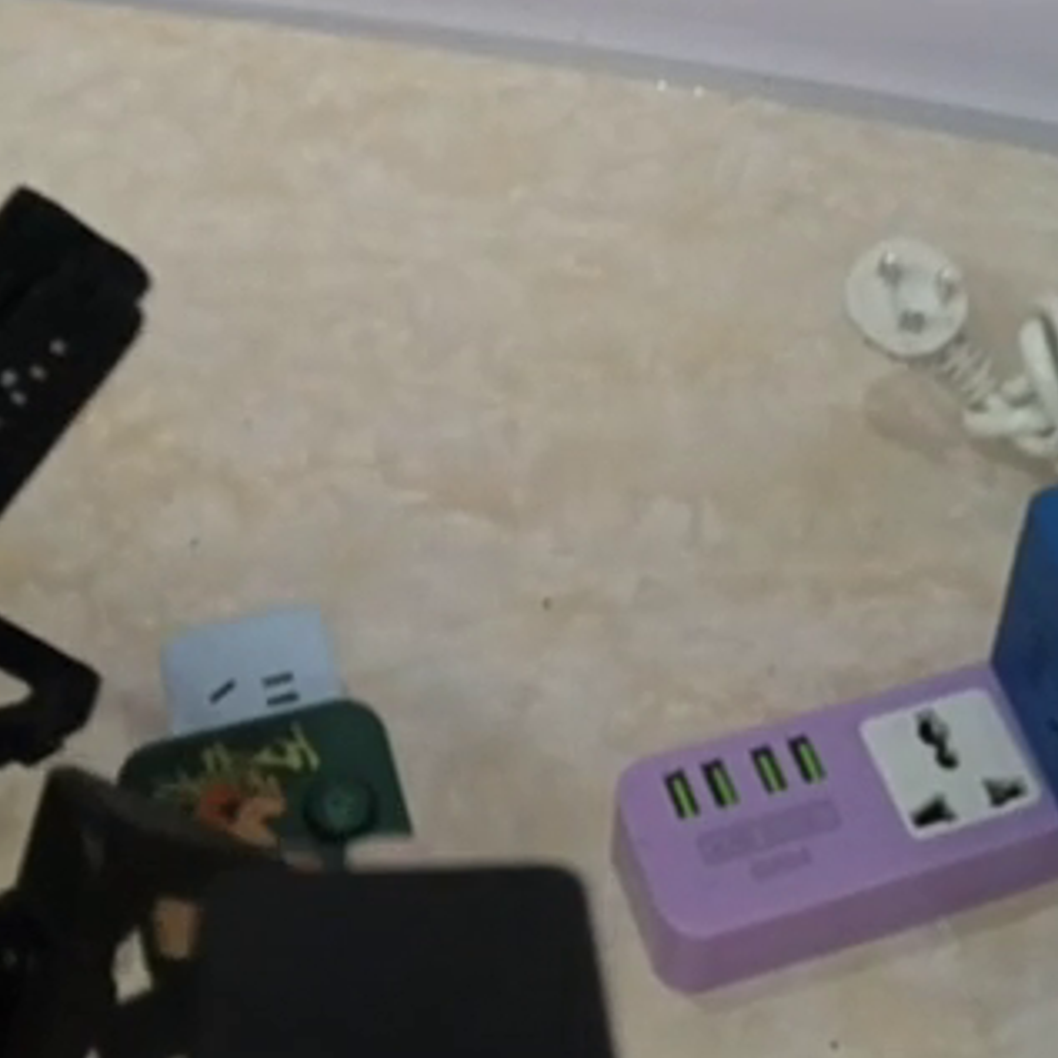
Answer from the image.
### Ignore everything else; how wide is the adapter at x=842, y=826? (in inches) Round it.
Around 2 inches.

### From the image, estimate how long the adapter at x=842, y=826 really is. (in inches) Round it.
Around 4 inches.

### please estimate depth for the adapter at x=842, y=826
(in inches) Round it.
Around 15 inches.

